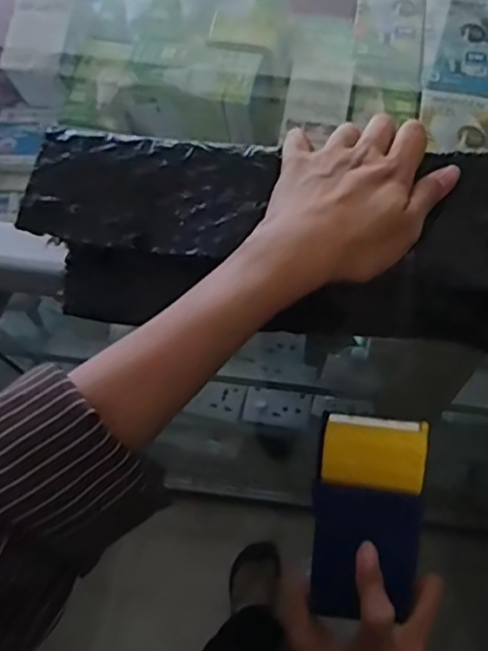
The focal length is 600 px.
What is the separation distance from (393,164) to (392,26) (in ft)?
0.97

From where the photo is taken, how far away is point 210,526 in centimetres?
196.7

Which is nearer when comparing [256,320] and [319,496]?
[256,320]

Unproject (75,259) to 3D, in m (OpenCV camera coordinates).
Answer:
(-0.100, -0.040, 0.381)

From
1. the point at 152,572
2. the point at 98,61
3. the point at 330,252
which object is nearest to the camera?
the point at 330,252

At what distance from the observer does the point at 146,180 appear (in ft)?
1.15

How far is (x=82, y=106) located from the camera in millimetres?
569

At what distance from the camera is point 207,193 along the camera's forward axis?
34.3 centimetres

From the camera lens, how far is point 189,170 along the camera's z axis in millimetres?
349

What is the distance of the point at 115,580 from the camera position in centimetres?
197.0

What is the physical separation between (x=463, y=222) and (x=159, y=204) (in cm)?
17.0

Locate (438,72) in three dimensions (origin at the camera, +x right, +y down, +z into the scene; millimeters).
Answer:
(172, -225, 515)

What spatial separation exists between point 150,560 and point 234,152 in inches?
72.64

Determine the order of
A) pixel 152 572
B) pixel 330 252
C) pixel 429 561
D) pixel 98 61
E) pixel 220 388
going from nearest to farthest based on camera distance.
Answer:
pixel 330 252 → pixel 98 61 → pixel 220 388 → pixel 429 561 → pixel 152 572

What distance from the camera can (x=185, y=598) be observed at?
192.0 cm

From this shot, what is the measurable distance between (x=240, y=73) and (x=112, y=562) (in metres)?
1.78

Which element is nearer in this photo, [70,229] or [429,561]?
[70,229]

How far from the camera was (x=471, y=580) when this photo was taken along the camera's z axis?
1257 millimetres

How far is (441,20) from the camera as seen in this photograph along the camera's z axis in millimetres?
543

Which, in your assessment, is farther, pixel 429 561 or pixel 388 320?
pixel 429 561

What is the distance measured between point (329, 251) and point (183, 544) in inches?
73.05

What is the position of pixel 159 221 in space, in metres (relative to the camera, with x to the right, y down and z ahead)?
(-0.045, -0.058, 0.342)

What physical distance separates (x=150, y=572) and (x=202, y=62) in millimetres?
1749
